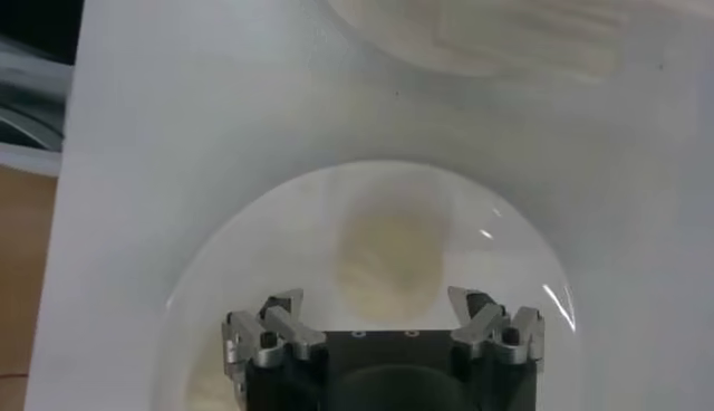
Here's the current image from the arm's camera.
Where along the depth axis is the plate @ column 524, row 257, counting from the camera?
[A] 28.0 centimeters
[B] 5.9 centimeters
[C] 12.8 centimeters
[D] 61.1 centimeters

[A]

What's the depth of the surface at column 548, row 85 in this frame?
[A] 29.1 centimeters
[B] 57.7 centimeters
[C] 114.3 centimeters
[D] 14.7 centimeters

[A]

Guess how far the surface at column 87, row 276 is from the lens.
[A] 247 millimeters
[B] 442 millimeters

[A]

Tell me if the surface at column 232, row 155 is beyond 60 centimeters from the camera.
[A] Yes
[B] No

[B]

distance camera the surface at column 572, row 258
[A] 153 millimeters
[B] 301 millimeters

[B]

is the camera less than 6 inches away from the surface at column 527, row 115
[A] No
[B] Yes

[A]

